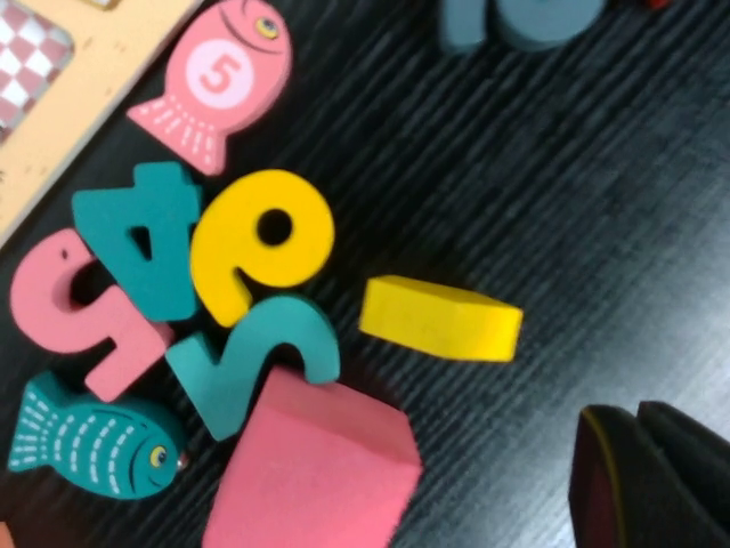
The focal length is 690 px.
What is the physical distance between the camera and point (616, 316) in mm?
175

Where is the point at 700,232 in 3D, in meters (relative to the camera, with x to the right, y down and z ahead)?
(0.083, -0.012, 0.173)

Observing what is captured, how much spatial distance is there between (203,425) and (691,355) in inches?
4.92

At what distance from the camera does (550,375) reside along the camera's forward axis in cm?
17.6

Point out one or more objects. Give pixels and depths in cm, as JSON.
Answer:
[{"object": "small flat yellow wooden pentagon", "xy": [439, 317], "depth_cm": 14.7}, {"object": "table", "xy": [593, 172], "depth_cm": 17.2}]

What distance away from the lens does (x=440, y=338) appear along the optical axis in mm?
147

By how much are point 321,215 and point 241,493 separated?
64 millimetres

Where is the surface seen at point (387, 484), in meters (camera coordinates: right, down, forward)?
(0.004, 0.042, 0.145)

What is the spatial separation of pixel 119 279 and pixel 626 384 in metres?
0.13

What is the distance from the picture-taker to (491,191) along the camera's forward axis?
172 millimetres

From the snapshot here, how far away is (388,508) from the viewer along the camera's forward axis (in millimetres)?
145

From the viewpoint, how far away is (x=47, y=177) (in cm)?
16.3

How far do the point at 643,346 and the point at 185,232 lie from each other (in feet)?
0.38

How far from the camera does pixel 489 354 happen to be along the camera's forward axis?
150 millimetres

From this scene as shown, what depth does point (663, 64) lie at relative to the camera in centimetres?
17.0
